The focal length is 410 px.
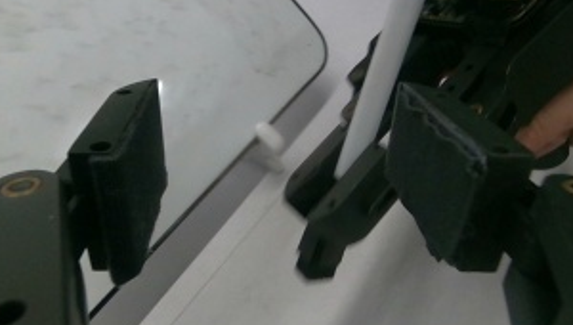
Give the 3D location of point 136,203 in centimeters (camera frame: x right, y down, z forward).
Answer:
(-3.2, 0.9, 8.6)

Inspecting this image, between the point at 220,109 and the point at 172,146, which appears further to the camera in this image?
the point at 220,109

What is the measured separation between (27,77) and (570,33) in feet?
0.796

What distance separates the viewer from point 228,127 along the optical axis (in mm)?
268

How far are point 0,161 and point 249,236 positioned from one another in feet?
0.473

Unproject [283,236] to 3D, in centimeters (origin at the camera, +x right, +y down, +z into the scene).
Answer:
(-0.2, 4.6, 26.2)

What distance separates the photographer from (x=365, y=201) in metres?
0.155

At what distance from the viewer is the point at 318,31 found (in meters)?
0.340

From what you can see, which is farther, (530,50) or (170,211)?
(170,211)

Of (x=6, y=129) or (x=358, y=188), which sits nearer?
(x=358, y=188)

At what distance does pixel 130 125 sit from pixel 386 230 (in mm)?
208

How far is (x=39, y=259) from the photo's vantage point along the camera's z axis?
0.189 ft

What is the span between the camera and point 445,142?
3.52 inches

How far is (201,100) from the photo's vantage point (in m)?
0.263

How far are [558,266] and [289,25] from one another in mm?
289

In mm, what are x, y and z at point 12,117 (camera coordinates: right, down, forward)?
(-140, -23, 199)

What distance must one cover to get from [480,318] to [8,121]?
10.41 inches

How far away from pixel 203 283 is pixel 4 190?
0.181 m

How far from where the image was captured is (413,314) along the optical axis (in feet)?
0.749

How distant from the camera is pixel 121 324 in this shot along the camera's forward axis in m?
0.223

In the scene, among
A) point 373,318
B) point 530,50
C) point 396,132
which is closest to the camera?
point 396,132

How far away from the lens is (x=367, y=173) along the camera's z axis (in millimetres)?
152

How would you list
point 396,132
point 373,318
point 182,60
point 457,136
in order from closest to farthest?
point 457,136, point 396,132, point 373,318, point 182,60
